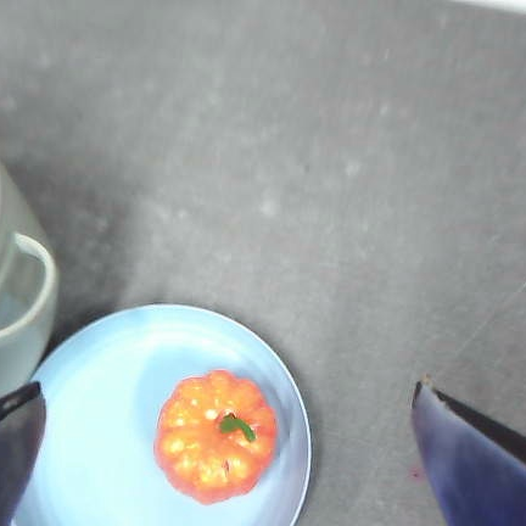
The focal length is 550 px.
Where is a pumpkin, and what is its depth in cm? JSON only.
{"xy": [216, 434], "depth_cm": 33.4}
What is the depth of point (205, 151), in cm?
51.6
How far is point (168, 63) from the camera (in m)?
0.57
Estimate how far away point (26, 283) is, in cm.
32.7
